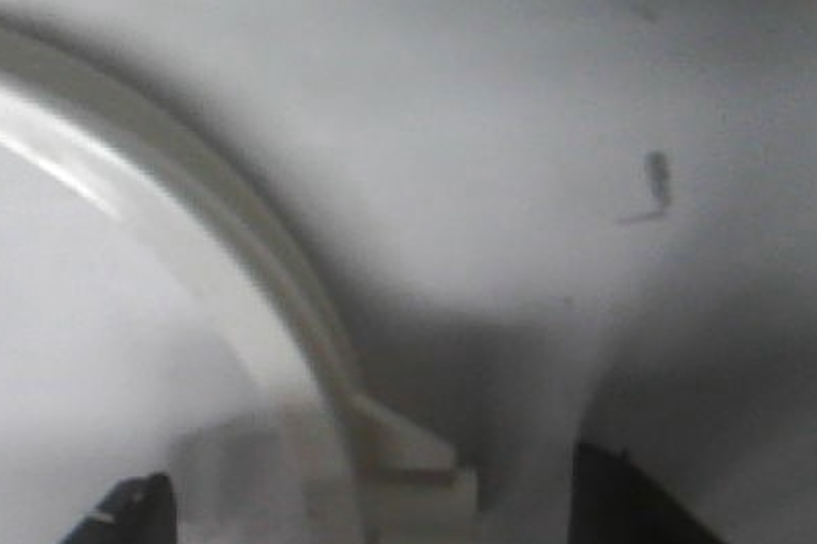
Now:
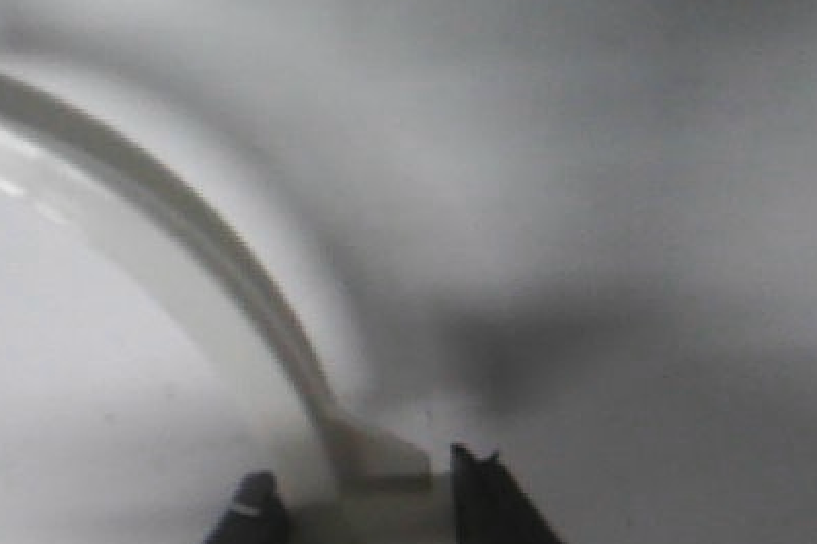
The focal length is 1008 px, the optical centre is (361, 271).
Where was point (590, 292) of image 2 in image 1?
out of view
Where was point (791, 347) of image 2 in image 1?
out of view
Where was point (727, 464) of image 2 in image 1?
out of view
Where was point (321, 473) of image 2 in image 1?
moved
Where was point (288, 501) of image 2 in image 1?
on the gripper
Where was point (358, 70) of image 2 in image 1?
out of view
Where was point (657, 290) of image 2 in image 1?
out of view
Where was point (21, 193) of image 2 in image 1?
moved
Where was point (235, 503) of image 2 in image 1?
on the gripper
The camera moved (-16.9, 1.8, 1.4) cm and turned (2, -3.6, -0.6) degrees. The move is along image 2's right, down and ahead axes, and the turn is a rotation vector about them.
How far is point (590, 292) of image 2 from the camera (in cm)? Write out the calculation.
Same point in image 1: out of view, so can't triangulate
Depth ≈ 13.7 cm
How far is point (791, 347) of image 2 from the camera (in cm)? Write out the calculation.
Same point in image 1: out of view, so can't triangulate
Depth ≈ 13.5 cm
